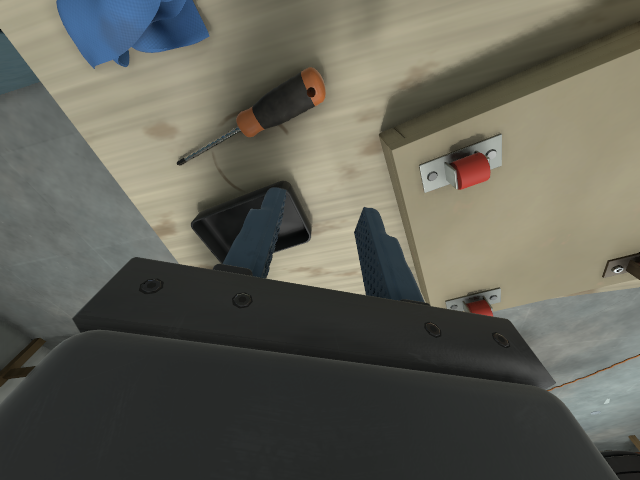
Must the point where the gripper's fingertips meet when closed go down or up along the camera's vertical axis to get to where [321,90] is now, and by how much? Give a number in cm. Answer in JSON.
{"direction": "up", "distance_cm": 12.9}

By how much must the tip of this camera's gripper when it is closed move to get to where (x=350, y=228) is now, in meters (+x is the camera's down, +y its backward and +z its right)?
(0.000, -0.216, 0.045)

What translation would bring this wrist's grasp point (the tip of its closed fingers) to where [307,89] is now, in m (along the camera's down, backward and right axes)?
(-0.138, -0.099, -0.014)

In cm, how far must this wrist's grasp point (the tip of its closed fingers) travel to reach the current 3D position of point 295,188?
18.9

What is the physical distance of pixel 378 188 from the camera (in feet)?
1.079

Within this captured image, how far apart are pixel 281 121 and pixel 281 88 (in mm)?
30

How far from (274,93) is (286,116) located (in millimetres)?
23

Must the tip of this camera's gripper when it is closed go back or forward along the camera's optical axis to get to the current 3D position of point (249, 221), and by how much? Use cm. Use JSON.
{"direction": "back", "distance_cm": 4.4}

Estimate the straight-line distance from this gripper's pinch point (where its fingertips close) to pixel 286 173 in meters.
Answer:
0.186

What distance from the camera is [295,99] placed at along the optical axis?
0.791ft

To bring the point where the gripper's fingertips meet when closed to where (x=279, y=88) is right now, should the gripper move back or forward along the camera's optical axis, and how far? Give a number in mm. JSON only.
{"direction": "forward", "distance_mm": 89}

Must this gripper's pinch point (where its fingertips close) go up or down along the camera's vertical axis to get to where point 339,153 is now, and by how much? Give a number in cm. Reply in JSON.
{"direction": "up", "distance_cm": 9.1}

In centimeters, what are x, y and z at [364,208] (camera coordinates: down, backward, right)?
(-1.9, -14.7, 2.7)

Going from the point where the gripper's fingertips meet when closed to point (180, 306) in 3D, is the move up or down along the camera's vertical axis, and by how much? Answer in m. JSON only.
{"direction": "down", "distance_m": 0.032}

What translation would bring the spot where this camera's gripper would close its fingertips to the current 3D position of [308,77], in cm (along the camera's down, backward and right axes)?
(-13.7, -7.8, -1.2)

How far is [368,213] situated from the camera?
0.142 metres

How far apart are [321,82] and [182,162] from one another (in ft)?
0.634

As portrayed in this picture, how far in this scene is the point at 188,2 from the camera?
0.220 metres

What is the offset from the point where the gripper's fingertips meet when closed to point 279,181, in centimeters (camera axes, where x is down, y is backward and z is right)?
(-5.9, -16.5, -5.4)

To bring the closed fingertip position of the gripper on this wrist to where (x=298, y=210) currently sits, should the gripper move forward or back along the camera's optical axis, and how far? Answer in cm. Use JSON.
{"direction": "forward", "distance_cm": 16.5}
